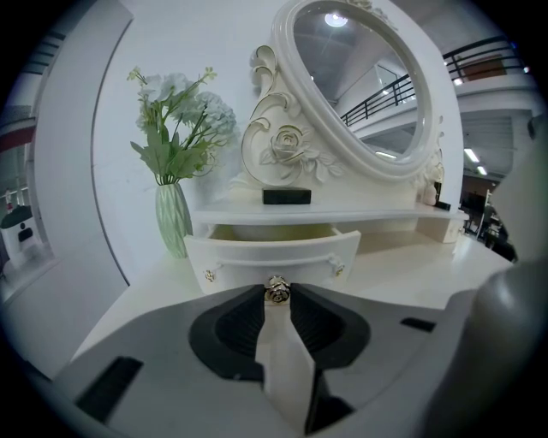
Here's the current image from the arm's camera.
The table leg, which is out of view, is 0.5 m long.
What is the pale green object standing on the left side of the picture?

It is a vase holding flowers and green leaves.

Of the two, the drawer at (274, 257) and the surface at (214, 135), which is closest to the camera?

drawer at (274, 257)

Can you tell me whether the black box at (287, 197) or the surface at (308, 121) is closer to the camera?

black box at (287, 197)

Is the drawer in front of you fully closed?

No, the drawer in front of you is partly open.

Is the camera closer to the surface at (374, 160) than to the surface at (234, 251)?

Nope.

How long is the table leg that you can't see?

The table leg is 0.5 m long.

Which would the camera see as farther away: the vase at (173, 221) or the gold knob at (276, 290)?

vase

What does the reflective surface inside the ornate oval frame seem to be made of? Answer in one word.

Glass

